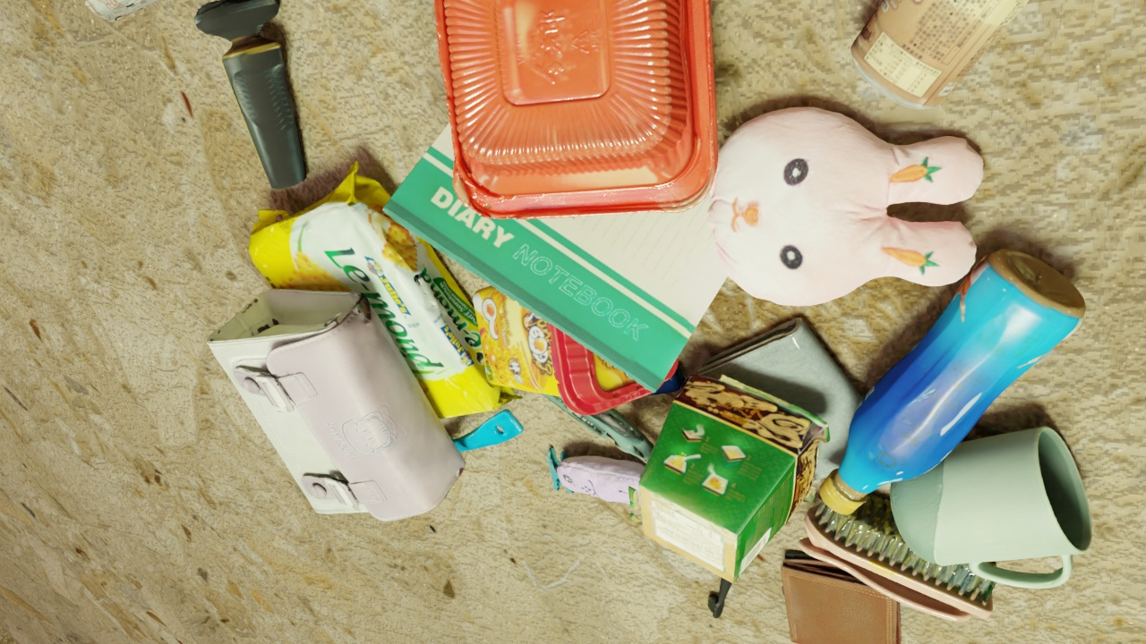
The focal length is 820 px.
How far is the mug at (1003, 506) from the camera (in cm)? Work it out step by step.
Edge pixels: (890, 509), (1089, 510)
Physical span across the line of sight: about 13.9 cm
Span in pixels = sqrt((1089 - 890)^2 + (510 - 509)^2) = 199 px
Depth = focal length * physical span / span in pixels = 820 * 13.9 / 199 = 57.3 cm
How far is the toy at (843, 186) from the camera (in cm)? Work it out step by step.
Edge pixels: (711, 189), (977, 189)
Physical span across the line of sight: about 16.2 cm
Span in pixels = 977 - 711 = 266 px
Depth = focal length * physical span / span in pixels = 820 * 16.2 / 266 = 49.9 cm
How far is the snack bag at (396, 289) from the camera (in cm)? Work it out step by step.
Edge pixels: (304, 209), (470, 415)
Physical span across the line of sight: about 23.2 cm
Span in pixels = sqrt((470 - 304)^2 + (415 - 209)^2) = 265 px
Depth = focal length * physical span / span in pixels = 820 * 23.2 / 265 = 71.8 cm
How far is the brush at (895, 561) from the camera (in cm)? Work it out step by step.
Edge pixels: (814, 504), (992, 610)
Physical span across the line of sight: about 16.5 cm
Span in pixels = sqrt((992 - 814)^2 + (610 - 504)^2) = 207 px
Depth = focal length * physical span / span in pixels = 820 * 16.5 / 207 = 65.4 cm
